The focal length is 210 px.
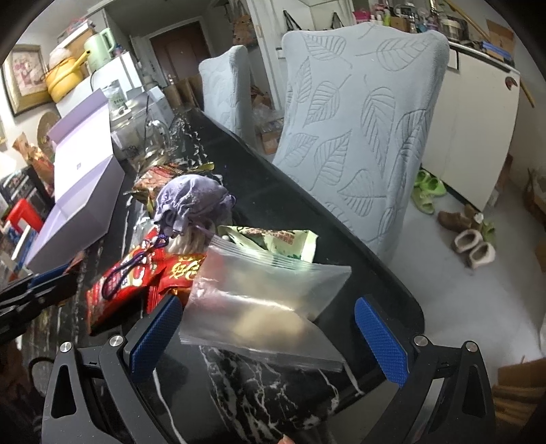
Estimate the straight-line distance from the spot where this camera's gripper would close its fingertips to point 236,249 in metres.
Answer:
0.03

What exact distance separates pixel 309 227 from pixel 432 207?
126.0cm

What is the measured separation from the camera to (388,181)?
33.2 cm

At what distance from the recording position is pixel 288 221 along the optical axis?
186 millimetres

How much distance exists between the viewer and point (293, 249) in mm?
142

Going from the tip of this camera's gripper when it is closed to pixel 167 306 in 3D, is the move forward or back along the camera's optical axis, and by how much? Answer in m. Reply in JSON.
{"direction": "back", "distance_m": 0.037}

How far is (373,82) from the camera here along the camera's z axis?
0.28 m

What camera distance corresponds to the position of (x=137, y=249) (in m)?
0.17

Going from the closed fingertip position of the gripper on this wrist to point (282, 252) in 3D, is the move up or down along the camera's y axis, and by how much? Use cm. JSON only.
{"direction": "up", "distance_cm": 2.4}

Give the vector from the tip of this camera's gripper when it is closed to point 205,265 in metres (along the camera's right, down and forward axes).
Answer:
(-0.042, -0.015, 0.001)

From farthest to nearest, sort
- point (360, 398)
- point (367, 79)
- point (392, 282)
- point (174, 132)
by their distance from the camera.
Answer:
point (174, 132) → point (367, 79) → point (392, 282) → point (360, 398)

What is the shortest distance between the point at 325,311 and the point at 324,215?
89 millimetres

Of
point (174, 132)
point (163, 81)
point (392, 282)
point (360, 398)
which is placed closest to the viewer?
point (360, 398)

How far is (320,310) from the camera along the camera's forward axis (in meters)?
0.12

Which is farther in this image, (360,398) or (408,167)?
(408,167)

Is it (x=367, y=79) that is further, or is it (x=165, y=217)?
(x=367, y=79)

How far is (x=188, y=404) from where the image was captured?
0.10 metres

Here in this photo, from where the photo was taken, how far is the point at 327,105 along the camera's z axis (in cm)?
39.9

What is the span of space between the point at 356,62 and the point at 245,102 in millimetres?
420

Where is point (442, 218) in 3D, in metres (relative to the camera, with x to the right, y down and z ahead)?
(1.002, -0.081, 0.902)

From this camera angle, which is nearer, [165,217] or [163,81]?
[165,217]

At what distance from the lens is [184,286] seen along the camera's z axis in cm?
13.0

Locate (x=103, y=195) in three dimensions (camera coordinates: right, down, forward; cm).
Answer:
(-27.7, -6.2, 26.8)

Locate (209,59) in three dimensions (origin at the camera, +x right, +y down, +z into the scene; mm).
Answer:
(-276, -801, 698)

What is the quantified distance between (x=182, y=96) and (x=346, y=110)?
1.04 meters

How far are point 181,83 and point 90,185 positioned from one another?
91.1 centimetres

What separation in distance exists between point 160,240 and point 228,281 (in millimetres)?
77
